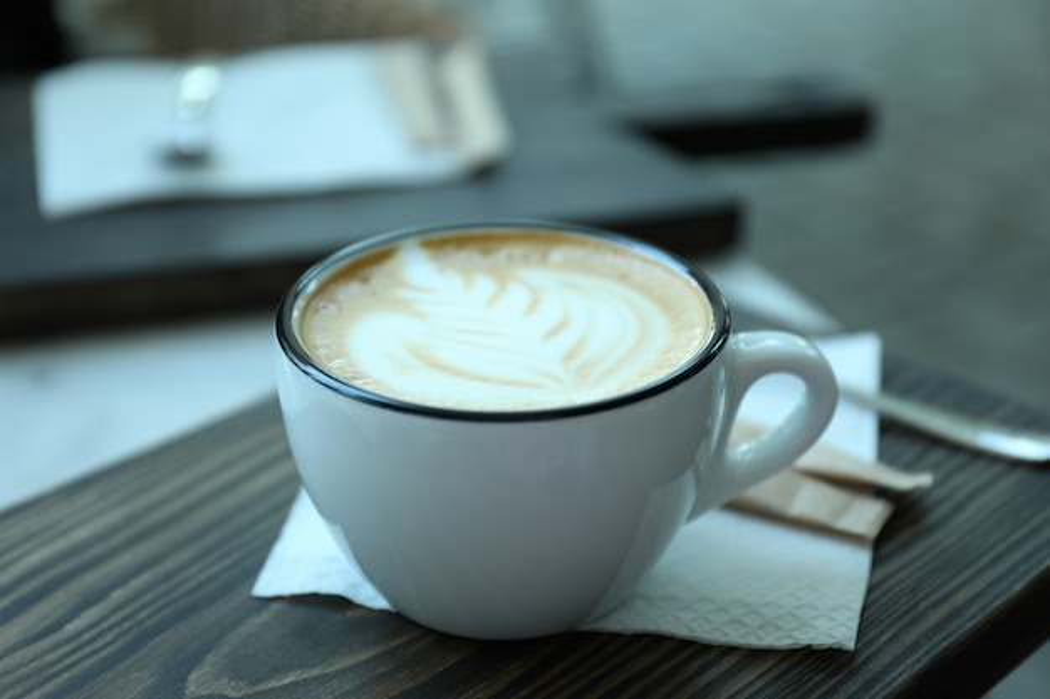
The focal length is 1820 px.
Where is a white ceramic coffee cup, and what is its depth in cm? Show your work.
Position in the image: (532, 473)
Endpoints: (311, 498), (824, 428)
Size in pixels = sqrt((824 - 311)**2 + (498 - 428)**2) = 518 px
True size ~ 10.7 cm
Distance = focal length * true size / size in pixels = 1820 * 10.7 / 518 = 37.6 cm
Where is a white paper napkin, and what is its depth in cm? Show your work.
Position in the image: (696, 565)
Endpoints: (259, 595), (868, 545)
Size in pixels = sqrt((868 - 259)**2 + (595 - 545)**2) = 611 px
True size ~ 14.1 cm
Distance = focal length * true size / size in pixels = 1820 * 14.1 / 611 = 42.0 cm
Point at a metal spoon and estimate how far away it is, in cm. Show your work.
Position in the image: (193, 111)
Endpoints: (185, 163), (202, 61)
Size in pixels = sqrt((202 - 185)**2 + (163 - 61)**2) = 103 px
True size ~ 4.0 cm
Distance = focal length * true size / size in pixels = 1820 * 4.0 / 103 = 70.7 cm
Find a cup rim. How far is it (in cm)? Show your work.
Position in the image: (493, 416)
Endpoints: (275, 322), (728, 326)
Size in pixels = sqrt((728 - 275)**2 + (326 - 322)**2) = 453 px
True size ~ 9.7 cm
Distance = focal length * true size / size in pixels = 1820 * 9.7 / 453 = 39.0 cm
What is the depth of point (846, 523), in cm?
43.5
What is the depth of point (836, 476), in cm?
45.0
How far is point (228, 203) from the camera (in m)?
0.648
